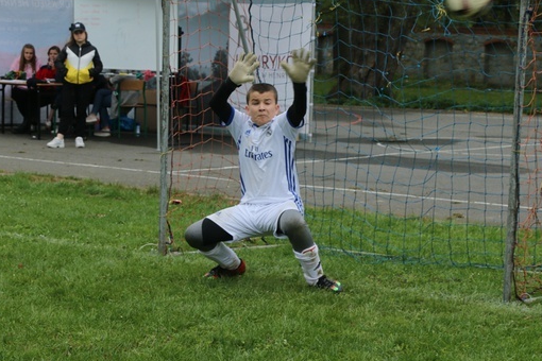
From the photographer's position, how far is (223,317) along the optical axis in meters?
5.96

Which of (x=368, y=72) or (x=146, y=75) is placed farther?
(x=368, y=72)

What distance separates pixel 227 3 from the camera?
16.4m

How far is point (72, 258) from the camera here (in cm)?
760

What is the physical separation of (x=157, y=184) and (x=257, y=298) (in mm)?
5883

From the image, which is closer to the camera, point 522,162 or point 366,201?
point 366,201

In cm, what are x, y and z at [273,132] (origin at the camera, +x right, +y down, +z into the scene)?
(2, -34, 697)

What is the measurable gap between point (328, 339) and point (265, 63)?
11562mm

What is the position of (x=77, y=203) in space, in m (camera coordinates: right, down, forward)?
(-2.02, 0.24, 10.39)

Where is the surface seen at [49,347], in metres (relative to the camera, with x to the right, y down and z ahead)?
(-1.19, 0.90, 5.37)

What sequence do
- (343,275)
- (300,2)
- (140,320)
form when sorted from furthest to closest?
(300,2) → (343,275) → (140,320)

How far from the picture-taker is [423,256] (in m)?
8.16

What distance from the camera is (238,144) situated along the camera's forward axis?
23.3ft

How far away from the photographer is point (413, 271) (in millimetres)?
7555

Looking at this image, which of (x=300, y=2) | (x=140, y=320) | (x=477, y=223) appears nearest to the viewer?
(x=140, y=320)

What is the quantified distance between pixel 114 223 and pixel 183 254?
152 centimetres

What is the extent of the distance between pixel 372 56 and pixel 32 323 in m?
22.3

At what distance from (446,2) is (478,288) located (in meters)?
2.23

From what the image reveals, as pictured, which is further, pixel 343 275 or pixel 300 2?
pixel 300 2

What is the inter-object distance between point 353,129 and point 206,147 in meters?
5.04

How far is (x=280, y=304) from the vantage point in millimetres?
6314

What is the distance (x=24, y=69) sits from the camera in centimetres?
1777

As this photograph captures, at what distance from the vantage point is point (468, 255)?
318 inches
